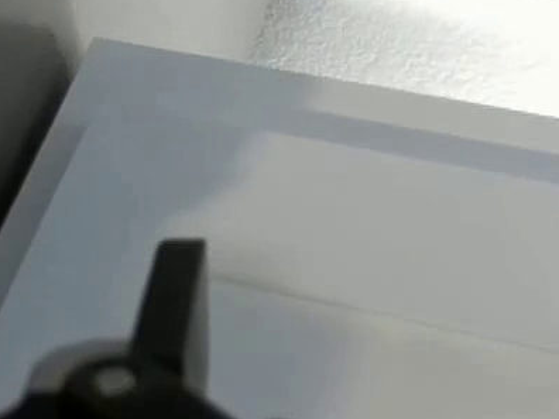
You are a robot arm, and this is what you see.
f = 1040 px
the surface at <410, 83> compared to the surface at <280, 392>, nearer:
surface at <280, 392>
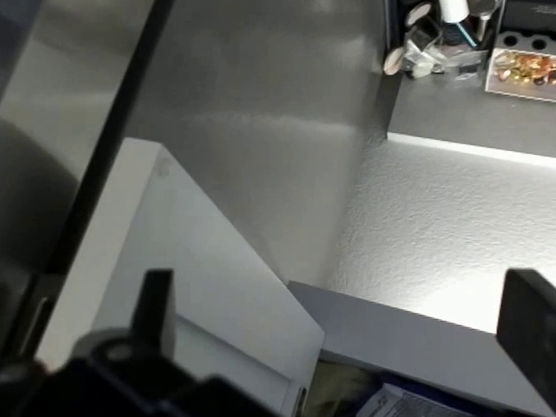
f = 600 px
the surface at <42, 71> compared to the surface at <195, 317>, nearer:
surface at <42, 71>
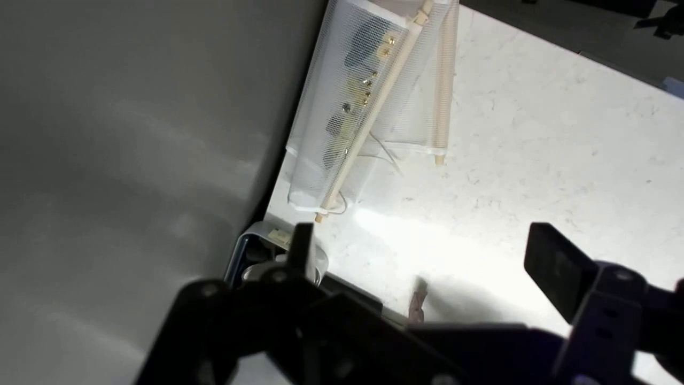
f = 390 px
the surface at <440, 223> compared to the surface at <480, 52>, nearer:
surface at <480, 52>
